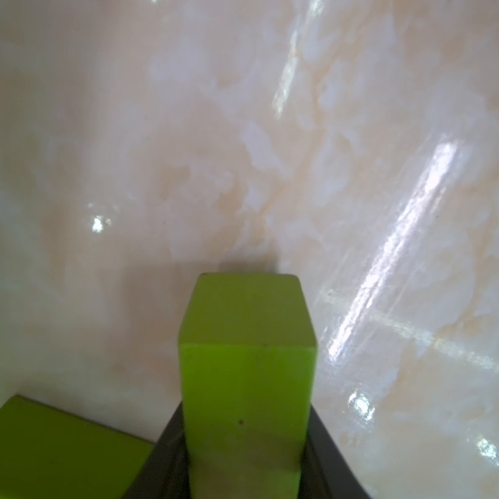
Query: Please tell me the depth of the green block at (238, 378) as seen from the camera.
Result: 0.063 meters.
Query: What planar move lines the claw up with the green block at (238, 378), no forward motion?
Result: Left 0.002 meters and up 0.034 meters.
